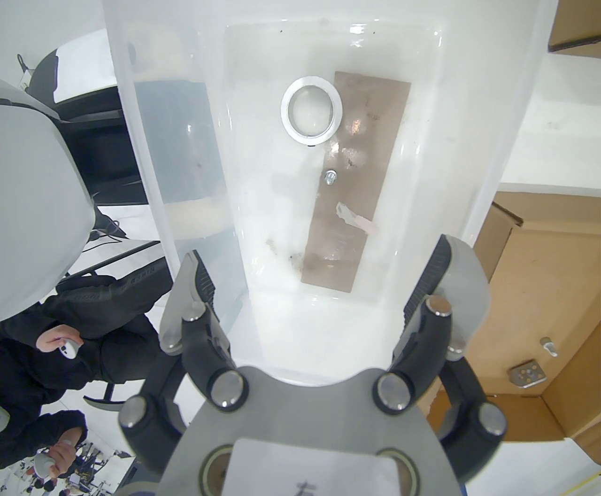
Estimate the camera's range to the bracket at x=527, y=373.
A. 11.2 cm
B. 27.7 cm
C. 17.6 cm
B
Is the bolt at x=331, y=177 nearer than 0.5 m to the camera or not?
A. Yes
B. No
A
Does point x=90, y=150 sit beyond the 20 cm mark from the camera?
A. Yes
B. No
A
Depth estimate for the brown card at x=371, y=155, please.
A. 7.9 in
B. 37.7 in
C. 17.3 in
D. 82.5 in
A
